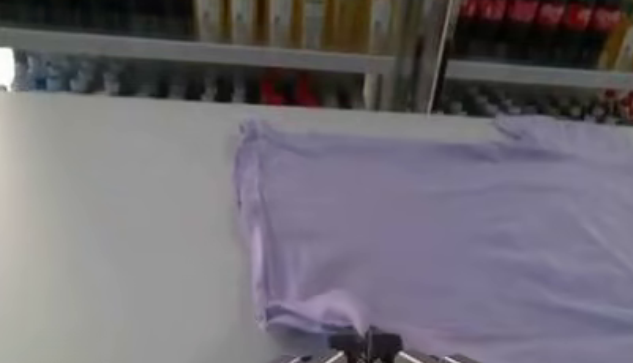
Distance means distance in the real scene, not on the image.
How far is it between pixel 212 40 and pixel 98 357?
0.922 metres

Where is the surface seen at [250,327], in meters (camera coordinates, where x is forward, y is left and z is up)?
(0.321, 0.041, -0.091)

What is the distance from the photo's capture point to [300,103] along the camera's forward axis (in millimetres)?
1218

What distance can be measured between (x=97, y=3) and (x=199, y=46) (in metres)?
0.212

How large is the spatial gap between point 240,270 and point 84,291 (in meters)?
0.101

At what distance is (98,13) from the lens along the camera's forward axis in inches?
42.40

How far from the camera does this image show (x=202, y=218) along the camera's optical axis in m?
0.419

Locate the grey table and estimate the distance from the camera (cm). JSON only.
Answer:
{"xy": [32, 264], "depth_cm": 35.0}

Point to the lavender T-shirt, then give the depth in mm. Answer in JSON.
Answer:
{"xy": [537, 250], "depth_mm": 423}

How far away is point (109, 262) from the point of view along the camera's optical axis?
0.360m

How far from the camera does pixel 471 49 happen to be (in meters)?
1.213

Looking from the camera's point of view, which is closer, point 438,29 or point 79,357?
point 79,357

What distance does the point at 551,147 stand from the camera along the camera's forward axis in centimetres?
60.1

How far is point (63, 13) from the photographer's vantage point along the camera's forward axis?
1.068 m

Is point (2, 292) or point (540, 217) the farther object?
point (540, 217)

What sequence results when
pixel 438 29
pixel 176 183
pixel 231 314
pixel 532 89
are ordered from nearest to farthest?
pixel 231 314 < pixel 176 183 < pixel 438 29 < pixel 532 89

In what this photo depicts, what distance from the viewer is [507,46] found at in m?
1.222

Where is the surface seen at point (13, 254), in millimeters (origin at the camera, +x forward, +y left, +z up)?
(358, 207, -50)

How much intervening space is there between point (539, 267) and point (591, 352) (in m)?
0.088
